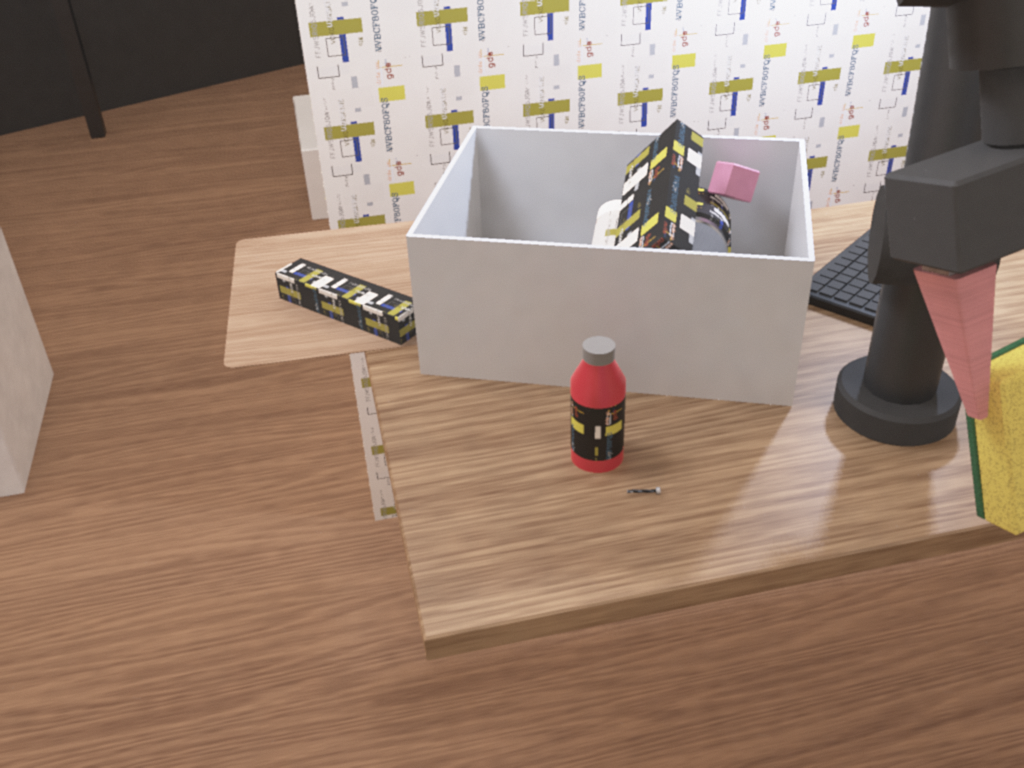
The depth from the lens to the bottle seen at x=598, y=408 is 37 inches.
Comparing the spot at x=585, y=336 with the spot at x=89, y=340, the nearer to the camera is the spot at x=585, y=336.
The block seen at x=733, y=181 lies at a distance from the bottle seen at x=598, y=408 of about 15 inches.
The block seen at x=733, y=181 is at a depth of 46 inches.
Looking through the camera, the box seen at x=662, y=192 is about 41 inches away.
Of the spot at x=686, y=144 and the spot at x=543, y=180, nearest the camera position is the spot at x=686, y=144.
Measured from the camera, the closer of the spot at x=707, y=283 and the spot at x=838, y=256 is the spot at x=707, y=283.
